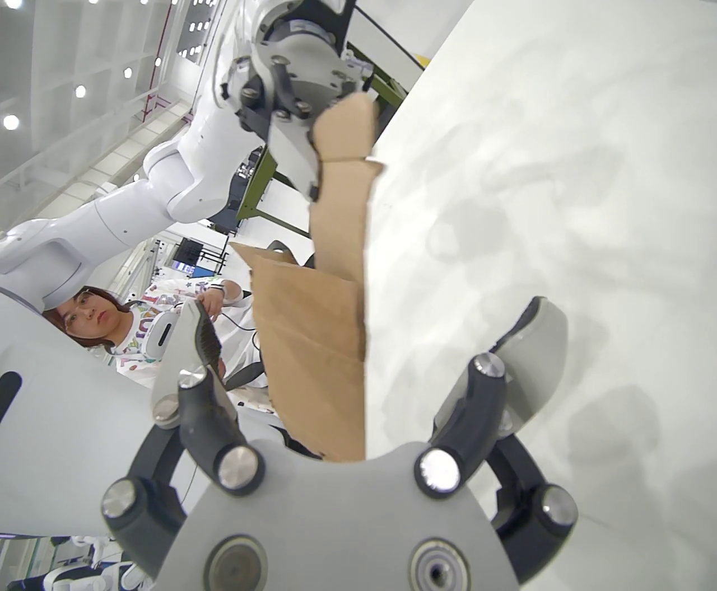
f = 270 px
farther from camera: the spot at pixel [460, 338] or the spot at pixel [434, 219]? -> the spot at pixel [434, 219]
farther from camera: the spot at pixel [131, 400] or the spot at pixel [106, 120]? -> the spot at pixel [106, 120]
farther from camera: the spot at pixel [80, 341] or the spot at pixel [294, 113]? -> the spot at pixel [80, 341]
So how far away from us is the spot at pixel [146, 267] in this picture? (Unit: inches) -> Approximately 180.4 inches.
Please compute the straight-line distance between the spot at pixel [434, 219] and the spot at pixel [460, 338]. (Unit: inches) -> ~6.6 inches
Estimate the true distance between the spot at pixel [131, 400] and the spot at pixel [294, 113]. (Unit: inches) -> It's about 18.1 inches.
